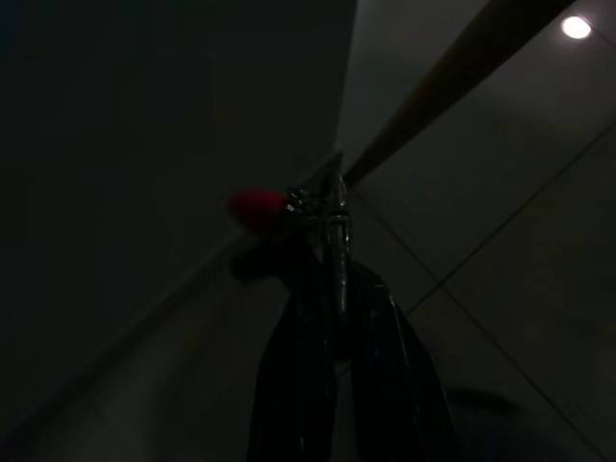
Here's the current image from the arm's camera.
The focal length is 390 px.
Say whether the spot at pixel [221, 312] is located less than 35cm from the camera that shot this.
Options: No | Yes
No
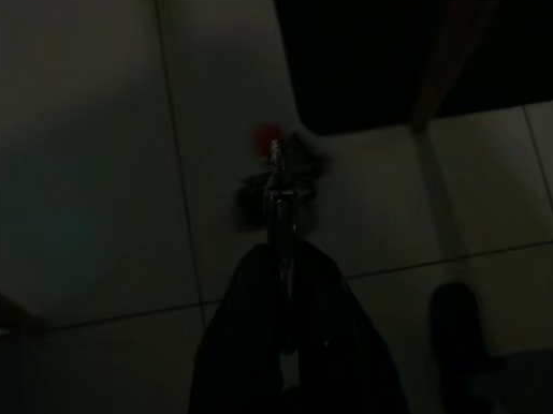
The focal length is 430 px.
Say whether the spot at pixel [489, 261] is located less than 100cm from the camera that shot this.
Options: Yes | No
Yes
